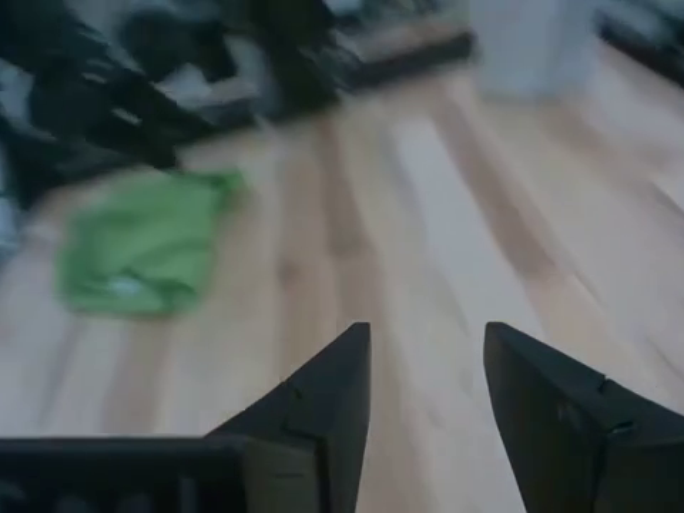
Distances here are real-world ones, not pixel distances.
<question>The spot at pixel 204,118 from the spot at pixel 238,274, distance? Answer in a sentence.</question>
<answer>The segment joining the spot at pixel 204,118 and the spot at pixel 238,274 has a length of 11.3 in.</answer>
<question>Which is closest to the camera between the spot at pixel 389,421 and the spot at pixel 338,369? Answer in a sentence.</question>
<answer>Looking at the spot at pixel 389,421 and the spot at pixel 338,369, what sits nearer the lens is the spot at pixel 338,369.</answer>
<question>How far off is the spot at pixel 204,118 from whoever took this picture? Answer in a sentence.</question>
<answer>The distance from the camera to the spot at pixel 204,118 is 23.8 in.</answer>
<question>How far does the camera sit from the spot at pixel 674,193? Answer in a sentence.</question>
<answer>Looking through the camera, the spot at pixel 674,193 is about 12.6 in away.</answer>
